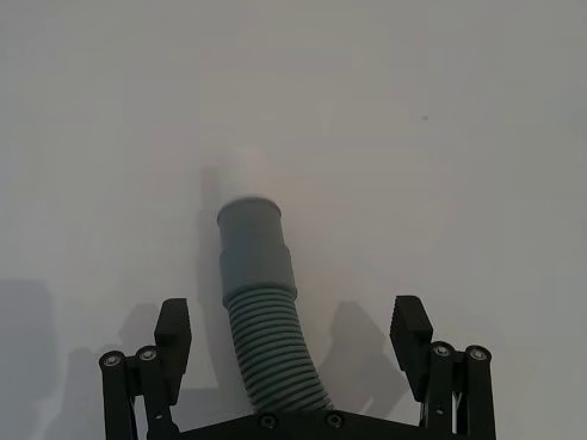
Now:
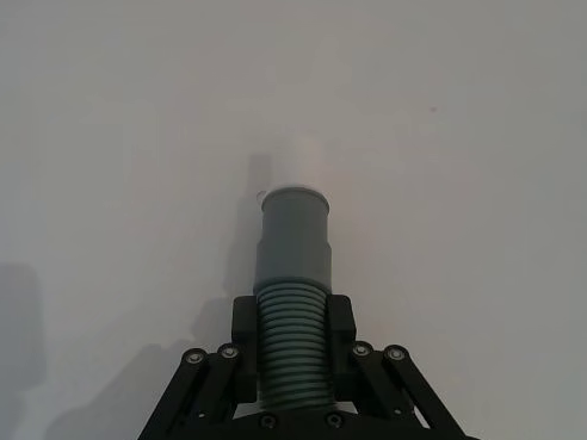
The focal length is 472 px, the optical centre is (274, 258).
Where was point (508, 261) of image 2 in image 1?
[501, 267]
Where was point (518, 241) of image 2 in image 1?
[510, 247]
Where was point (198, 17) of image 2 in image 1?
[194, 40]
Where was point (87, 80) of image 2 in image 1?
[89, 107]
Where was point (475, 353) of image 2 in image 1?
hidden
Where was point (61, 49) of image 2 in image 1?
[64, 78]
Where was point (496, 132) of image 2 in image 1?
[487, 140]
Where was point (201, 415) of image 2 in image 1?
on the gripper
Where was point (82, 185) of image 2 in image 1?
[88, 209]
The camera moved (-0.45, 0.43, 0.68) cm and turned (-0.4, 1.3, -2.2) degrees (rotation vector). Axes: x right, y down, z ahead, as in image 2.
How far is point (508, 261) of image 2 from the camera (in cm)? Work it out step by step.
In image 1: (501, 267)
Lens distortion: small
Without the rotation = (501, 267) rotated by (0.4, -1.3, 2.2) degrees = (487, 272)
Shift in x = 487 − 508 = -21 px
Pixels from centre = 487 − 274 = 213 px
Depth = (focal length × move right − pixels from centre × move ahead) / shift = (472 × (-0.45) − 213 × 0.68) / (-21) = (-212.4 − 144.84) / (-21) = -357.24 / (-21) = 17.0 cm
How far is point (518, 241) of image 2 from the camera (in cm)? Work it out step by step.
In image 1: (510, 247)
Lens distortion: small
Without the rotation = (510, 247) rotated by (0.4, -1.3, 2.2) degrees = (497, 253)
Shift in x = 497 − 518 = -21 px
Pixels from centre = 497 − 274 = 223 px
Depth = (focal length × move right − pixels from centre × move ahead) / shift = (472 × (-0.45) − 223 × 0.68) / (-21) = (-212.4 − 151.64) / (-21) = -364.04 / (-21) = 17.3 cm
